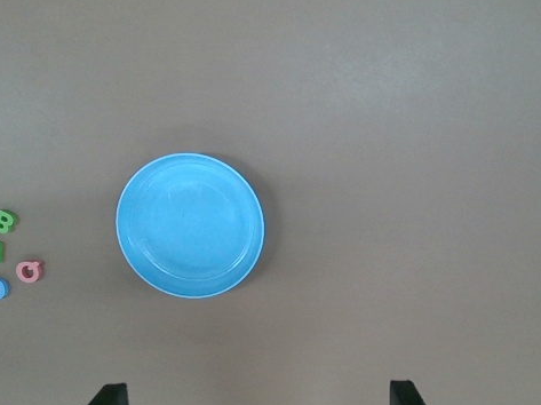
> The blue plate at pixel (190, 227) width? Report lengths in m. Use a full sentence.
For the blue plate at pixel (190, 227), the width is 0.196 meters.
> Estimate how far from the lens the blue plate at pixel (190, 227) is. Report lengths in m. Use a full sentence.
Relative to the camera, the blue plate at pixel (190, 227) sits at a depth of 0.608 meters.
